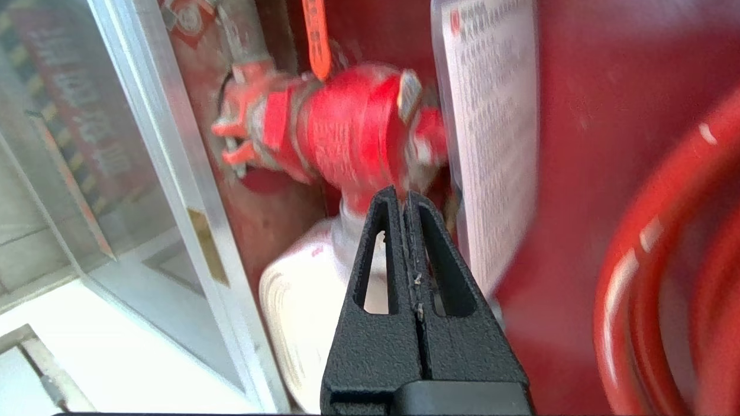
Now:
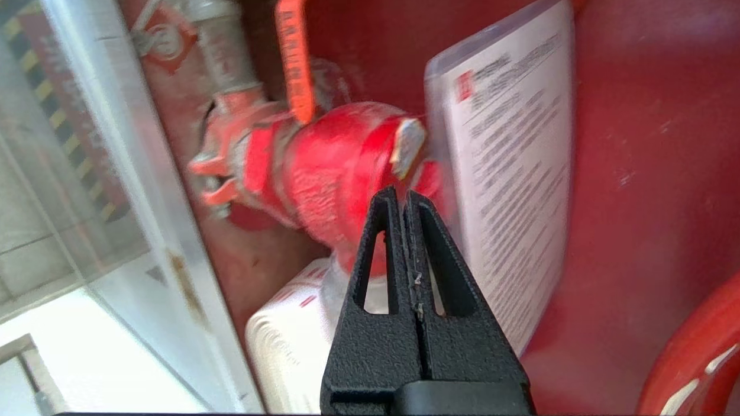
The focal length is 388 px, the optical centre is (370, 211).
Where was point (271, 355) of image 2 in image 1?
[284, 304]
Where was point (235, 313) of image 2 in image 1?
[249, 270]
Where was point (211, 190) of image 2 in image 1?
[230, 151]
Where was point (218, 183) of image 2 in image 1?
[236, 145]
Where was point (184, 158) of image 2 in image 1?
[205, 124]
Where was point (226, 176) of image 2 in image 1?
[243, 137]
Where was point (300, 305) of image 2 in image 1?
[311, 254]
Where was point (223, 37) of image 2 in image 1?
[240, 14]
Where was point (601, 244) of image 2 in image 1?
[567, 181]
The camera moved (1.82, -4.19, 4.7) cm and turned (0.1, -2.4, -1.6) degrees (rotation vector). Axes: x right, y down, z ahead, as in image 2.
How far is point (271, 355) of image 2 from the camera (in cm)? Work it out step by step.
In image 1: (284, 304)
Lens distortion: small
With the camera's turn undone = (284, 304) rotated by (-0.1, 2.4, 1.6) degrees = (298, 302)
Shift in y = 302 - 355 = -53 px
Pixels from centre = 302 - 211 = 91 px
Depth = (focal length × move down - pixels from centre × move ahead) / shift = (388 × (-4.19) - 91 × 4.7) / (-53) = (-1625.72 - 427.7) / (-53) = -2053.42 / (-53) = 38.7 cm
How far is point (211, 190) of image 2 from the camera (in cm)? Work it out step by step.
In image 1: (230, 151)
Lens distortion: small
With the camera's turn undone = (230, 151) rotated by (-0.1, 2.4, 1.6) degrees = (250, 149)
Shift in y = 149 - 190 = -41 px
Pixels from centre = 149 - 211 = -62 px
Depth = (focal length × move down - pixels from centre × move ahead) / shift = (388 × (-4.19) - (-62) × 4.7) / (-41) = (-1625.72 - (-291.4)) / (-41) = -1334.32 / (-41) = 32.5 cm
